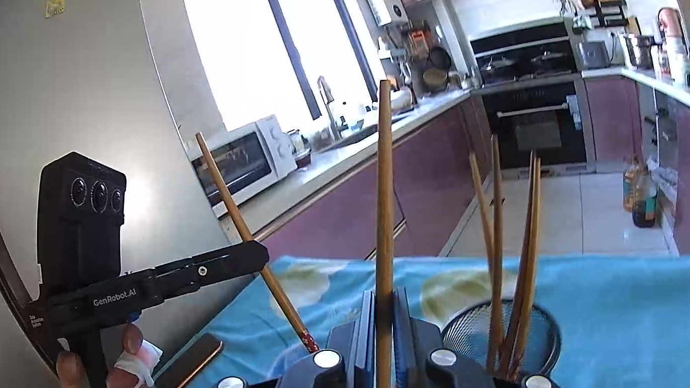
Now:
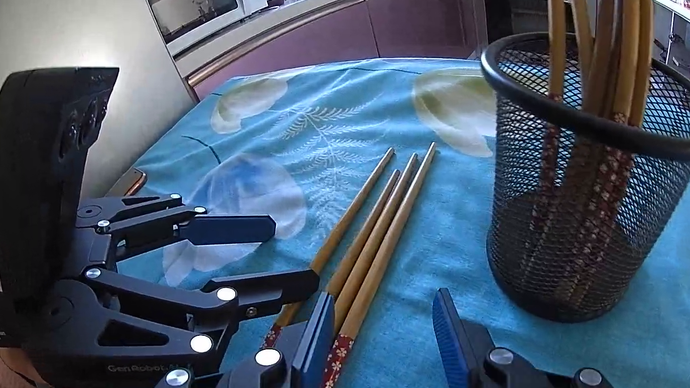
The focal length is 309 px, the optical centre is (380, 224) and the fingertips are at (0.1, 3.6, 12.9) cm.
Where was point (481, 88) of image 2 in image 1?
[468, 289]
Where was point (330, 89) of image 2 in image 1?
[363, 290]
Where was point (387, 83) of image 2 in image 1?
[404, 286]
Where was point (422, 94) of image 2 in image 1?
[427, 299]
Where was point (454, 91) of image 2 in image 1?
[449, 294]
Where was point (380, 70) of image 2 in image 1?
[398, 273]
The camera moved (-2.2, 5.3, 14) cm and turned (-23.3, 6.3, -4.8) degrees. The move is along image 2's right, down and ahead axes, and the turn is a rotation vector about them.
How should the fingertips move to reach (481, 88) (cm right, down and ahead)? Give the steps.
In image 1: (468, 289)
Lens distortion: too large to triangulate
Depth ≈ 24.2 cm
Right of the camera ≈ 8.9 cm
Down from the camera ≈ -12.0 cm
Offset = (right, down, depth) − fingertips = (8.9, -12.0, 24.2) − (0.1, 3.6, 12.9) = (8.8, -15.6, 11.3) cm
Between the fingers? no
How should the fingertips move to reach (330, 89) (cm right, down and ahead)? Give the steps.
In image 1: (363, 290)
Lens distortion: too large to triangulate
Depth ≈ 30.0 cm
Right of the camera ≈ -5.2 cm
Down from the camera ≈ -14.3 cm
Offset = (right, down, depth) − fingertips = (-5.2, -14.3, 30.0) − (0.1, 3.6, 12.9) = (-5.3, -17.9, 17.1) cm
Between the fingers? no
